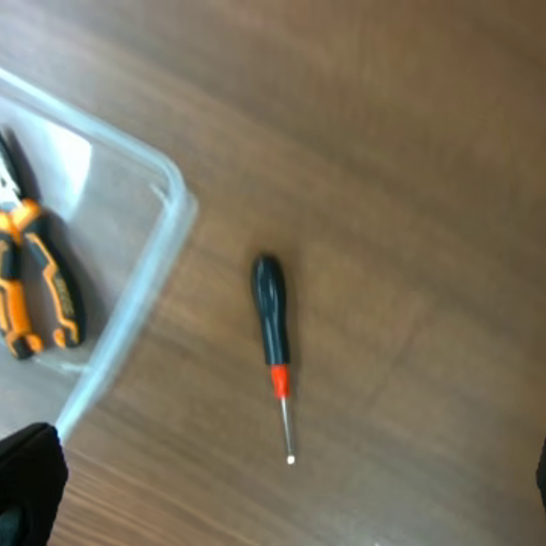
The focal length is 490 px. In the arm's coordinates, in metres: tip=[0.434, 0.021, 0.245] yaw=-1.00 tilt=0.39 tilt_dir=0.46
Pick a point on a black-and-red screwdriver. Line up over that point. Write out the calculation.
Black-and-red screwdriver: at (269, 278)
Where the gripper would land: (288, 304)
Offset right in the image ≈ -0.013 m
Offset up in the image ≈ 0.020 m
Image right, in the arm's axes = (cos(yaw), sin(yaw)) = (cos(-1.00), sin(-1.00)) = (0.540, -0.841)
Image up, in the arm's axes = (-sin(yaw), cos(yaw)) = (0.841, 0.540)
Move = offset right · image right + offset up · image up = -0.013 · (0.540, -0.841) + 0.020 · (0.841, 0.540) = (0.010, 0.022) m
New position = tip + move = (0.434, 0.021) + (0.010, 0.022) = (0.444, 0.043) m
Length of the move = √(0.010² + 0.022²) = 0.024 m
Lined up already (within 0.02 m)? 0.024 ≥ 0.02, so no
